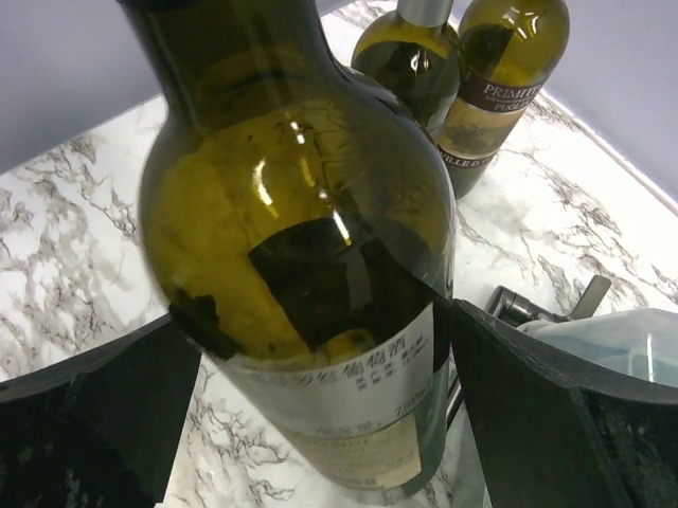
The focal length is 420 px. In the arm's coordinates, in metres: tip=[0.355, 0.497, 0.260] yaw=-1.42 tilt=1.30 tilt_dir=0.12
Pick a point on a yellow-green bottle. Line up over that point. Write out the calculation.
Yellow-green bottle: pixel (408, 50)
Going straight down, the gripper lands at: (326, 311)
Error right in the picture ≈ 0.046 m
Error up in the picture ≈ 0.158 m
Picture right, in the arm's axes = (cos(yaw), sin(yaw)) = (cos(-1.42), sin(-1.42)) = (0.150, -0.989)
Picture up, in the arm's axes = (-sin(yaw), cos(yaw)) = (0.989, 0.150)
Move = error right × picture right + error up × picture up = 0.046 × (0.150, -0.989) + 0.158 × (0.989, 0.150) = (0.163, -0.022) m
Target = tip + move = (0.355, 0.497) + (0.163, -0.022) = (0.518, 0.475) m
Length of the move = √(0.163² + (-0.022)²) = 0.164 m
Lined up already (within 0.02 m)? 0.164 ≥ 0.02, so no
